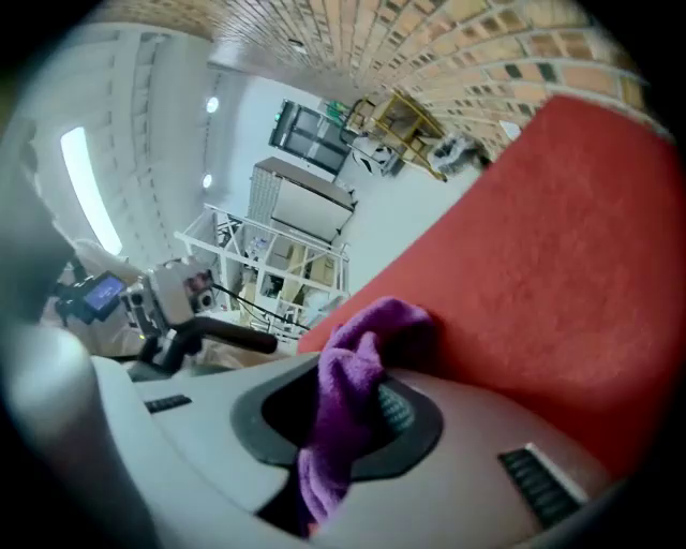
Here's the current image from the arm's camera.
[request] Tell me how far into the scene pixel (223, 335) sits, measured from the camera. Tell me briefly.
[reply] 0.13 m.
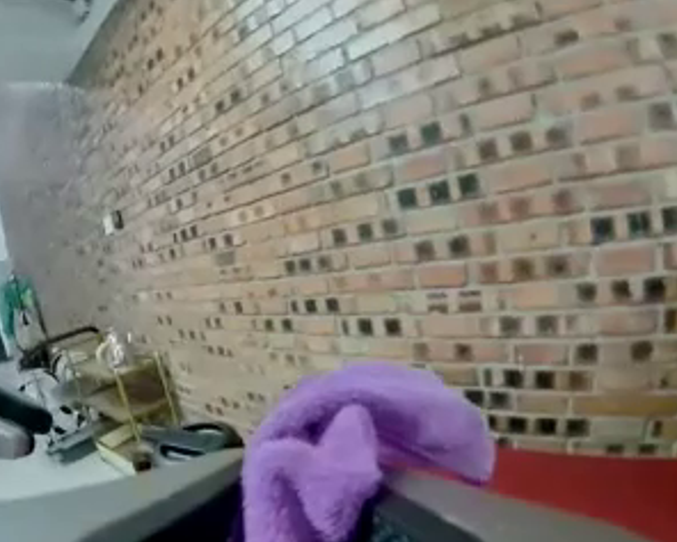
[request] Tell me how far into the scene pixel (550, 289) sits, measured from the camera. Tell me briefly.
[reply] 0.65 m.
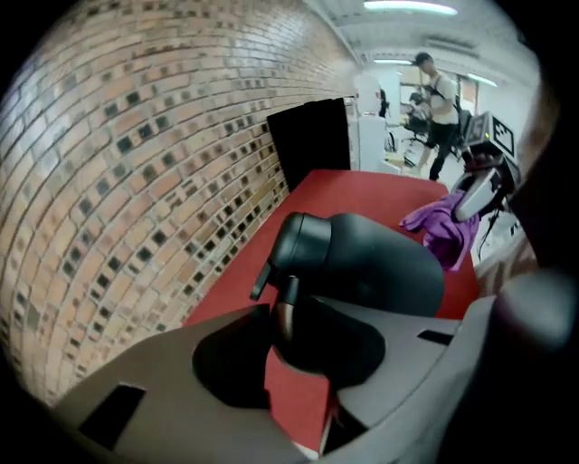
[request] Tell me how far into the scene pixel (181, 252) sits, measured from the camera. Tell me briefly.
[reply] 0.45 m.
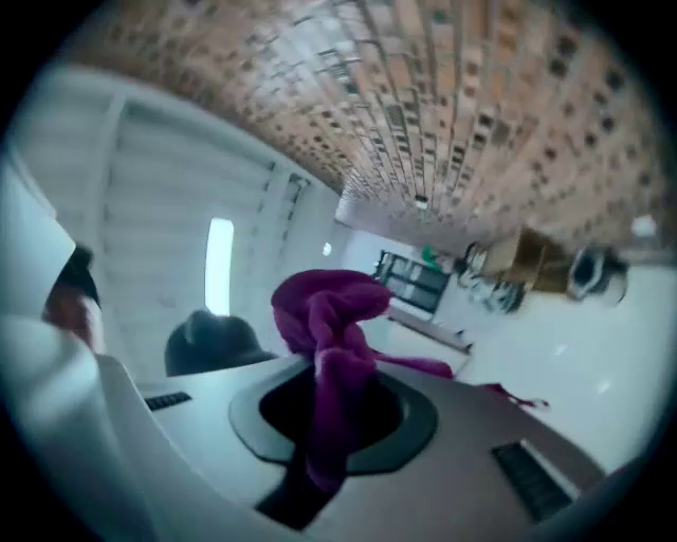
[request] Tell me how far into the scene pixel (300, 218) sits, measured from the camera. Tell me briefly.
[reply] 1.99 m.
